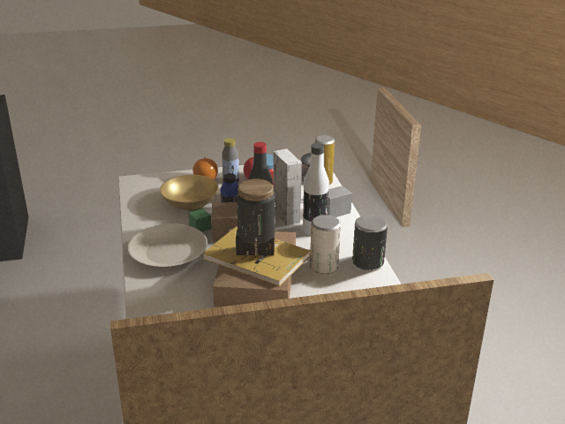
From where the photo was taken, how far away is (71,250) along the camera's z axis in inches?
124.24

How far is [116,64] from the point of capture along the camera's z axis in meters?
5.23

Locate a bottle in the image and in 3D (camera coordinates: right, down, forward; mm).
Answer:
[230,159], at (-140, -143, 1996)

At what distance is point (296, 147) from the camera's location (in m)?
4.06

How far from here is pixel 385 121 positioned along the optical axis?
3.41 m

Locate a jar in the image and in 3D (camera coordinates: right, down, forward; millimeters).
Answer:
[255, 211], at (-56, -1, 1524)

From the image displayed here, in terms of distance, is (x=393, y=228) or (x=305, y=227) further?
(x=393, y=228)

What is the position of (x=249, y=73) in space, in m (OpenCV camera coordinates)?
(-0.229, -0.955, 5.081)

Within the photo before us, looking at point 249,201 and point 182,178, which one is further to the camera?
point 182,178

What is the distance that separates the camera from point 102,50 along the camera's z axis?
18.001ft

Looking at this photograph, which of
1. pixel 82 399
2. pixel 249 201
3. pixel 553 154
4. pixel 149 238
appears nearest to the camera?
pixel 249 201

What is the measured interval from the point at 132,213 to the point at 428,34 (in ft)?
10.15

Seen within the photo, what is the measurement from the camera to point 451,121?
4.39 meters

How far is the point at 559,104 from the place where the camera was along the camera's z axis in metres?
4.04

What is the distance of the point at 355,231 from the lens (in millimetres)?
1659

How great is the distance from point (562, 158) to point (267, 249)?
112.15 inches

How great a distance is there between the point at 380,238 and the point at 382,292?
1.521ft

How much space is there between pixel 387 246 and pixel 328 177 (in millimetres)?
1252

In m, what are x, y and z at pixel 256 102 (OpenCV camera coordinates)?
(-0.164, -0.686, 4.621)
